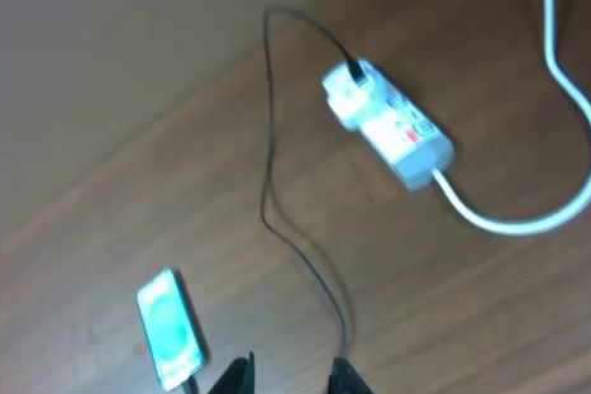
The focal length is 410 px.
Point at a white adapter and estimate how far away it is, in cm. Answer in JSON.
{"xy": [372, 108], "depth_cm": 48.5}
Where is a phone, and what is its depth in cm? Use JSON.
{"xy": [175, 347], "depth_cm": 51.6}
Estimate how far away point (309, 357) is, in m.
0.440
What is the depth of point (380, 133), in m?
0.483
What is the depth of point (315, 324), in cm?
45.2
